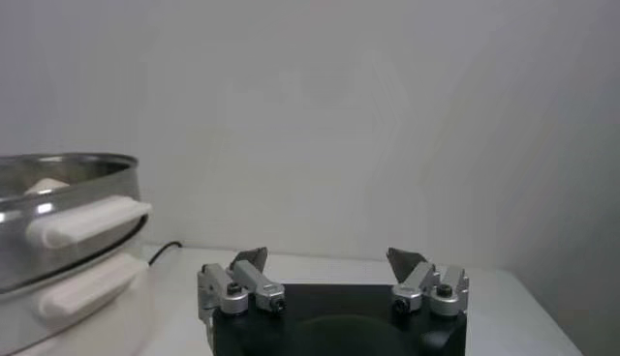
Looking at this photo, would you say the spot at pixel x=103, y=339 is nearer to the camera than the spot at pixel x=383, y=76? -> yes
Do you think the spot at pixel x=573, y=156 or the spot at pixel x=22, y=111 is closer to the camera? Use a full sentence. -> Between the spot at pixel x=573, y=156 and the spot at pixel x=22, y=111, the one that comes first in depth is the spot at pixel x=573, y=156.
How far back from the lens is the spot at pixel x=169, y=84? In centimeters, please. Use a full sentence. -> The estimated depth of the spot at pixel x=169, y=84 from the camera is 58.9 cm.
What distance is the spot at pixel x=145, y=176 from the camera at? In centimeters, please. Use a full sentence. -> From the look of it, the spot at pixel x=145, y=176 is 63.7 cm from the camera.
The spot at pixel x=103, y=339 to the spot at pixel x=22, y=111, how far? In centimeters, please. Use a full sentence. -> As the crow flies, the spot at pixel x=103, y=339 to the spot at pixel x=22, y=111 is 61.1 cm.
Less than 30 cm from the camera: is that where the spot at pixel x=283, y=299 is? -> yes
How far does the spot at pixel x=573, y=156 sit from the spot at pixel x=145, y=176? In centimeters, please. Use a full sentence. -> The spot at pixel x=145, y=176 and the spot at pixel x=573, y=156 sit about 77.0 cm from each other.
